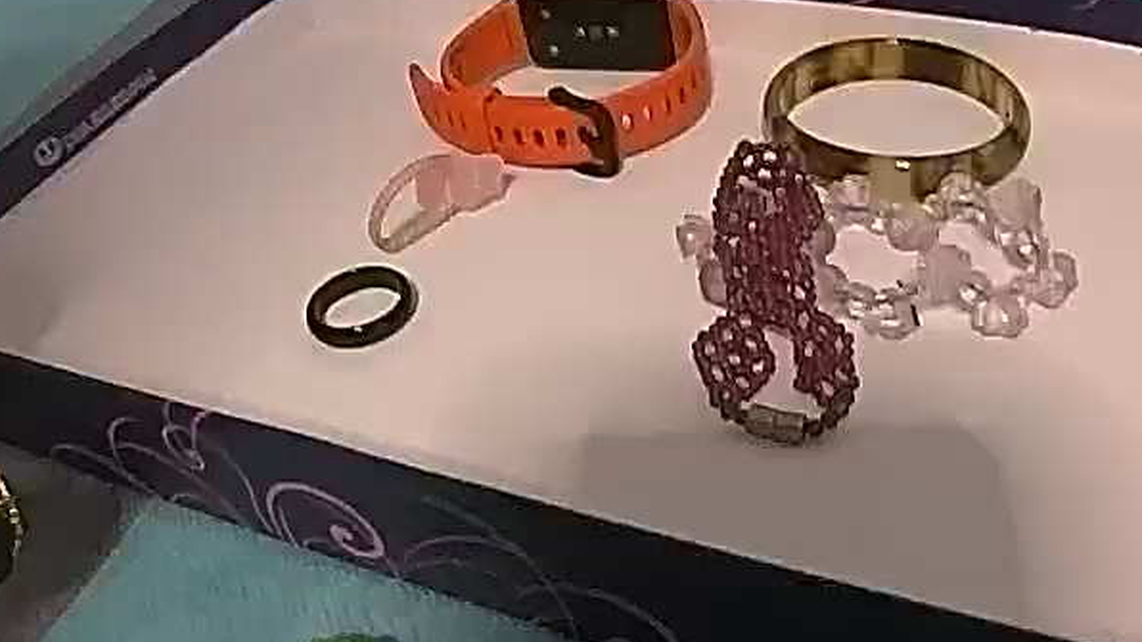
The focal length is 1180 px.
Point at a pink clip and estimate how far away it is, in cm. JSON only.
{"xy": [451, 179], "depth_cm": 26.4}
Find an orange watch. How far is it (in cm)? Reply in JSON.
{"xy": [579, 23], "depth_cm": 28.4}
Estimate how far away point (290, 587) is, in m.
0.195
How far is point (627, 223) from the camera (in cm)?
24.3
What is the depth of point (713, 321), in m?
0.216
